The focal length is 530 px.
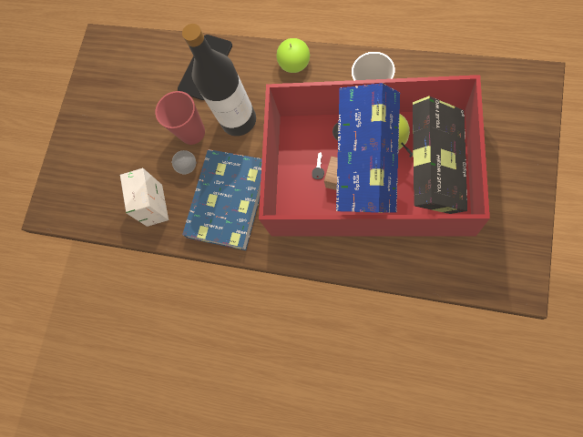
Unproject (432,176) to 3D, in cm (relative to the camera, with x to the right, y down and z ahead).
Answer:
(23.0, -6.9, 86.6)

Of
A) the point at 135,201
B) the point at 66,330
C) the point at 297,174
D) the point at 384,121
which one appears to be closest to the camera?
the point at 384,121

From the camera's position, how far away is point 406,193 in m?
1.006

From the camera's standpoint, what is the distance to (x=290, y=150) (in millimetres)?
1066

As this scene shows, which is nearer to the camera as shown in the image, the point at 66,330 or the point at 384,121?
the point at 384,121

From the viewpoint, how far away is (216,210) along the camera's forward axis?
1027mm

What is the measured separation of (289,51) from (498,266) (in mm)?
573

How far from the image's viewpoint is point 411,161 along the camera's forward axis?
1.022m

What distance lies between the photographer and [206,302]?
174.4 centimetres

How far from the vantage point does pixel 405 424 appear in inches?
61.26

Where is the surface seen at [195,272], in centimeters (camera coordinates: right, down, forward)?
(-32.2, 18.2, 177.8)

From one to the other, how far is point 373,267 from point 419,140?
0.247m

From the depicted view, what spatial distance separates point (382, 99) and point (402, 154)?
0.207 meters

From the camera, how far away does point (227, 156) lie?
105.6 centimetres

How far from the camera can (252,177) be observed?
40.74 inches

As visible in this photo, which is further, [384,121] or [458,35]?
[458,35]

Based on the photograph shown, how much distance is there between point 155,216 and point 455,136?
1.884 feet

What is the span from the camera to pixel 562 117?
5.700ft

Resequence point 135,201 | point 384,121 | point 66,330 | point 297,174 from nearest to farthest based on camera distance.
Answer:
point 384,121
point 135,201
point 297,174
point 66,330

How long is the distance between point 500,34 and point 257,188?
4.217 feet

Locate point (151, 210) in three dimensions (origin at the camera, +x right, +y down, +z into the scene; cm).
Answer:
(-26.3, -1.5, 99.7)

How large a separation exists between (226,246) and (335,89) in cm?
36.2
